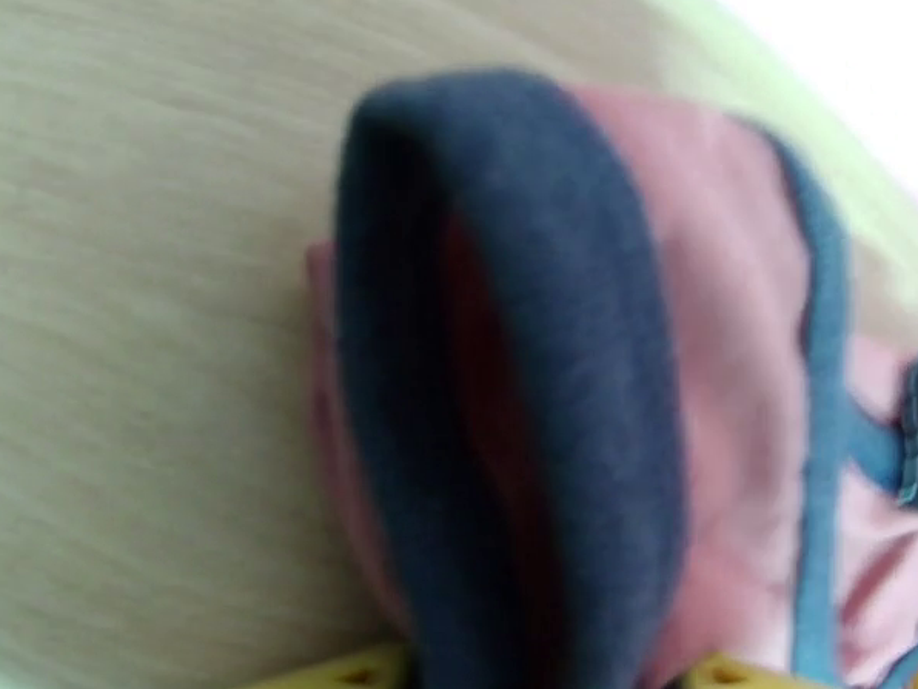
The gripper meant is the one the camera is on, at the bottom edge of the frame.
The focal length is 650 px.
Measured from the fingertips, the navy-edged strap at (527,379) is 6 centimetres away.
